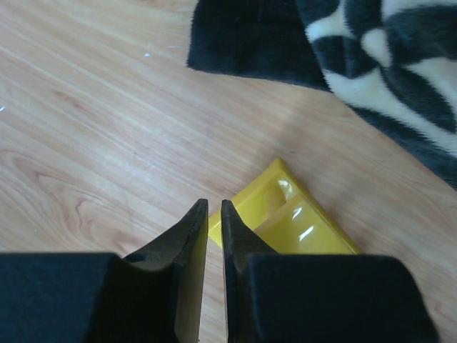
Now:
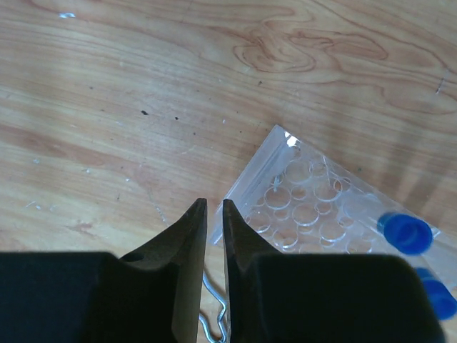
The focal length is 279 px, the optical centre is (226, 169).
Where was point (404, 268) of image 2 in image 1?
on the gripper
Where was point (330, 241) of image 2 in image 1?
out of view
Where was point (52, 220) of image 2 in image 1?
out of view
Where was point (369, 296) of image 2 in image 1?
on the gripper
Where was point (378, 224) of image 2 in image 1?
out of view
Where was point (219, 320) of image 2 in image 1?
out of view
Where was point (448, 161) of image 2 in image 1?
out of view
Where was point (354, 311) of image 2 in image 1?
on the gripper
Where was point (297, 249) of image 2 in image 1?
out of view
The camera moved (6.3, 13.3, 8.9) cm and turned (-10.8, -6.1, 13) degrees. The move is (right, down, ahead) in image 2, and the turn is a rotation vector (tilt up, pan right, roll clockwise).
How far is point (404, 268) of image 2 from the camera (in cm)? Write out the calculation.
Same point in image 1: it moves with the camera, so can't triangulate
Depth by eye ≈ 3.3 cm
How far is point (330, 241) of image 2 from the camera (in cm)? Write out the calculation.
Same point in image 1: out of view, so can't triangulate
Depth by eye ≈ 17.7 cm
